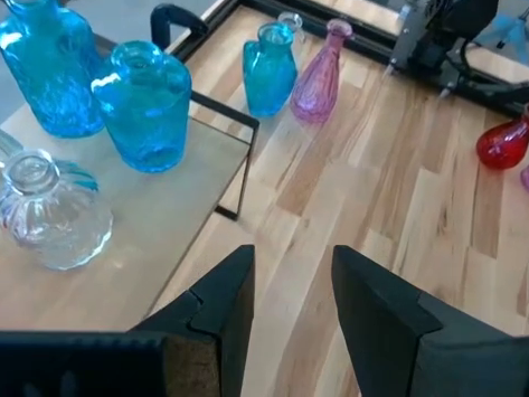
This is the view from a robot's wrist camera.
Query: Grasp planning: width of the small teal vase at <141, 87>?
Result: 63 millimetres
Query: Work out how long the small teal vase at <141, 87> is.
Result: 98 millimetres
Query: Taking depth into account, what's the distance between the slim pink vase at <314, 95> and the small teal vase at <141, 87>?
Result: 340 millimetres
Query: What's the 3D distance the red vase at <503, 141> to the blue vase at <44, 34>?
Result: 594 millimetres
